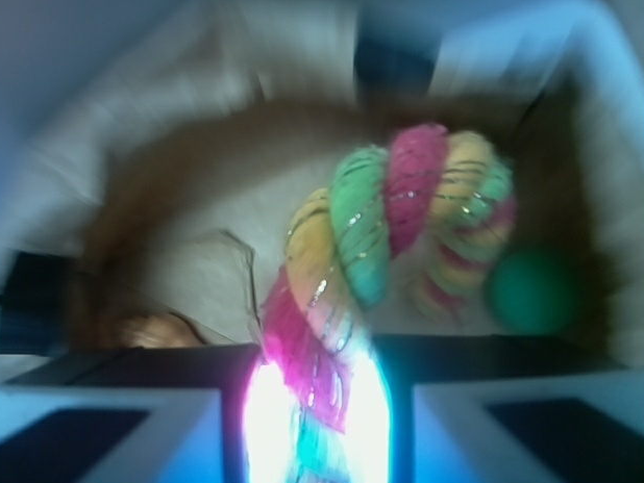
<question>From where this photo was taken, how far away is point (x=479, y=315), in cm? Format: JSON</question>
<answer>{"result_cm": 18.2}</answer>
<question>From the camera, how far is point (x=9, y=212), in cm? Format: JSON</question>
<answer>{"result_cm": 11.5}</answer>
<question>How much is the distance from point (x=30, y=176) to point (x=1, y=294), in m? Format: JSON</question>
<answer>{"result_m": 0.046}</answer>
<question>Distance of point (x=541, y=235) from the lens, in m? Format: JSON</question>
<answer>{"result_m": 0.169}</answer>
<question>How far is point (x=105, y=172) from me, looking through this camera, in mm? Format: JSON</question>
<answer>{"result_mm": 124}</answer>
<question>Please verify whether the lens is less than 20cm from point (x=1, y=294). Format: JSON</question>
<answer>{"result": true}</answer>
